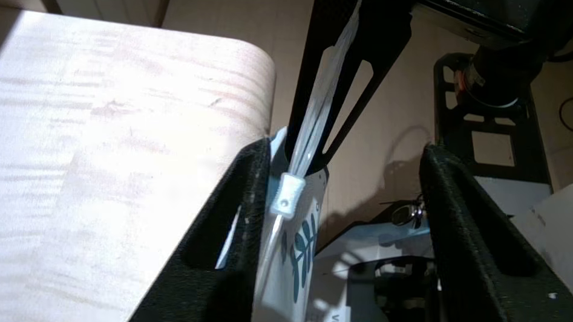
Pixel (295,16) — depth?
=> 1.434 meters
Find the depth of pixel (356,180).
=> 1.132 meters
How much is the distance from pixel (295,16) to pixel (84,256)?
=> 1.330 meters
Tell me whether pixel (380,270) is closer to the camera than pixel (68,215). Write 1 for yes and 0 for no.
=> 0
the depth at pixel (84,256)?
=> 0.252 meters
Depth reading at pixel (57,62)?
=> 0.318 meters
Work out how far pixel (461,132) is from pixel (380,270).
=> 0.411 meters
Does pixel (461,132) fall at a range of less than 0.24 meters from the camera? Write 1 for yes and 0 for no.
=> 0
